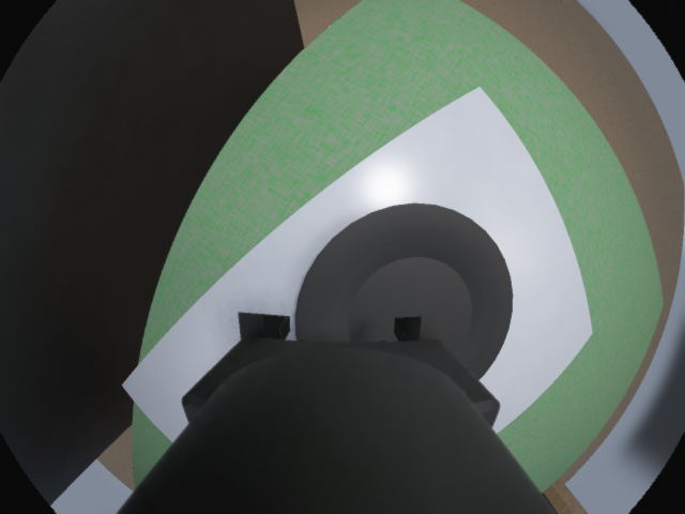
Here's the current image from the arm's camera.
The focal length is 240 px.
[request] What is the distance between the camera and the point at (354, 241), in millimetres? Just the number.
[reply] 198
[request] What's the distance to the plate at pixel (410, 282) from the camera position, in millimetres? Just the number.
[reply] 210
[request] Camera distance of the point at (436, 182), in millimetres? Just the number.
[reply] 205
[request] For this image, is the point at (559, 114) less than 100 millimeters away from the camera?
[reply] No.
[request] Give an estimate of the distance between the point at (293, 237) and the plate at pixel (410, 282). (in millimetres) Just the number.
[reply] 113
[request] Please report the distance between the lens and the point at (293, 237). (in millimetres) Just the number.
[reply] 211
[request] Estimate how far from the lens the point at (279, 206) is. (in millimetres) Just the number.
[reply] 209
